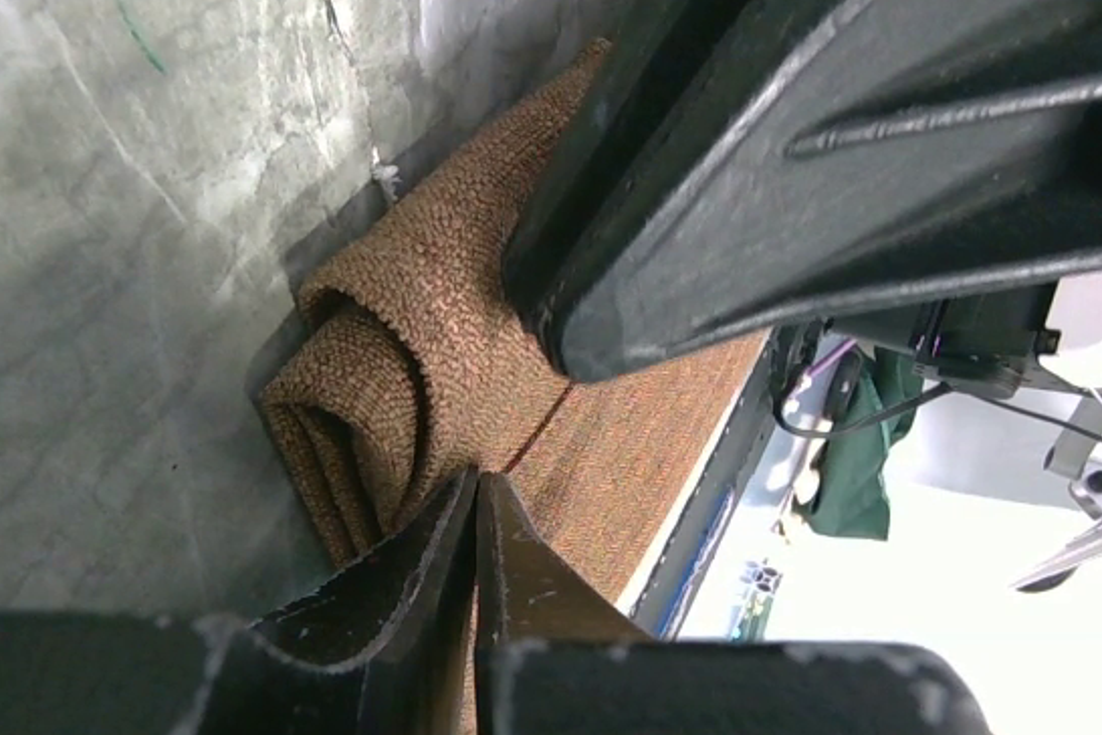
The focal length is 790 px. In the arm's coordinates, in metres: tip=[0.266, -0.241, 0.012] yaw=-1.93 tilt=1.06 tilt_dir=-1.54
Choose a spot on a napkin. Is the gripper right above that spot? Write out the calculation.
Napkin: at (384, 328)
Where the gripper would land: (441, 477)
Error right in the picture ≈ -0.027 m
Error up in the picture ≈ 0.047 m
Picture right, in the arm's axes = (cos(yaw), sin(yaw)) = (cos(-1.93), sin(-1.93)) = (-0.352, -0.936)
Picture up, in the arm's axes = (-sin(yaw), cos(yaw)) = (0.936, -0.352)
Move = error right × picture right + error up × picture up = -0.027 × (-0.352, -0.936) + 0.047 × (0.936, -0.352) = (0.053, 0.009) m
Target = tip + move = (0.266, -0.241) + (0.053, 0.009) = (0.319, -0.232) m
Length of the move = √(0.053² + 0.009²) = 0.054 m
Lined up (within 0.02 m)? 0.054 ≥ 0.02, so no
